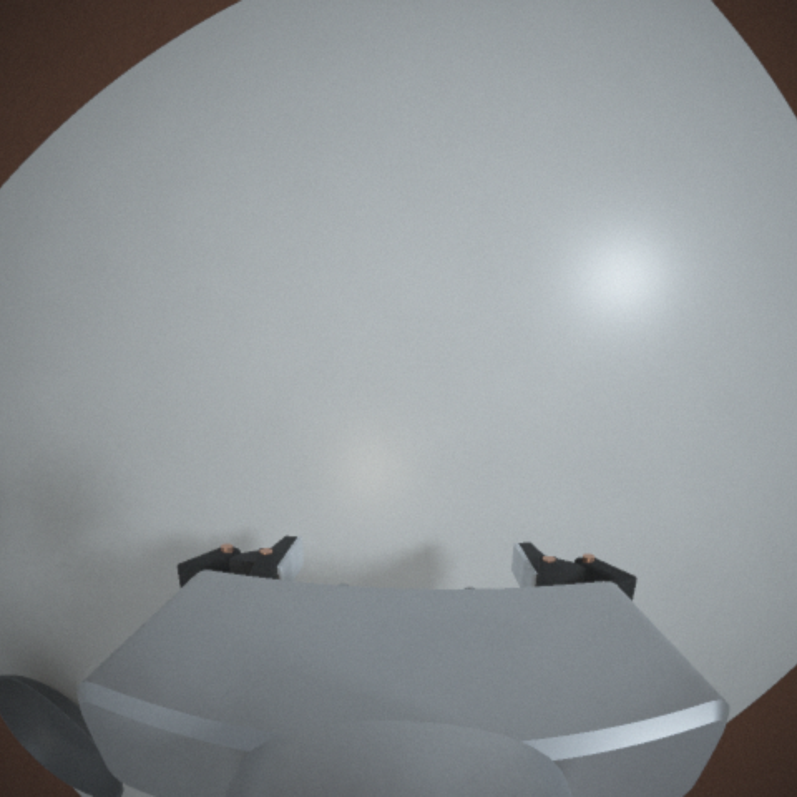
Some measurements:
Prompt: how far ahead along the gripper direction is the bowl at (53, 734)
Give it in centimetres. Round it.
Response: 4 centimetres

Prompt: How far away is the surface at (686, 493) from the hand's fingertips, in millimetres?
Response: 166 millimetres

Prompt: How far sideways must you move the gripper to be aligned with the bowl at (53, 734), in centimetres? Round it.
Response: left 33 centimetres

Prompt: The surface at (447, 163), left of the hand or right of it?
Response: right

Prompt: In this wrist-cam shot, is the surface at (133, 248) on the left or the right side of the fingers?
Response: left

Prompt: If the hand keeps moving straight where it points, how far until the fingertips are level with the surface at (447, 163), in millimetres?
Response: 43 millimetres

